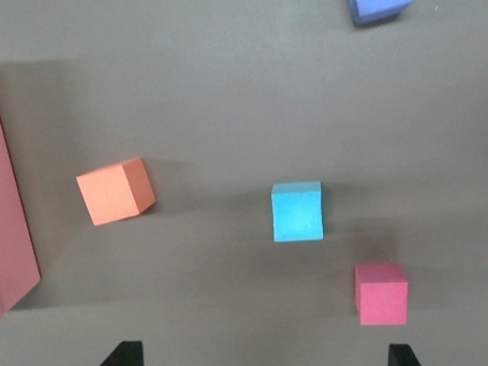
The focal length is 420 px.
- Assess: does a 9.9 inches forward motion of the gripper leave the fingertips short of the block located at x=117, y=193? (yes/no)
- yes
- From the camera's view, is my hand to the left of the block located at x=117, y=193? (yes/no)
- no
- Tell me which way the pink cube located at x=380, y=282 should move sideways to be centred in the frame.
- left
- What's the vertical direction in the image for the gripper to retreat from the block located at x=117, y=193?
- down
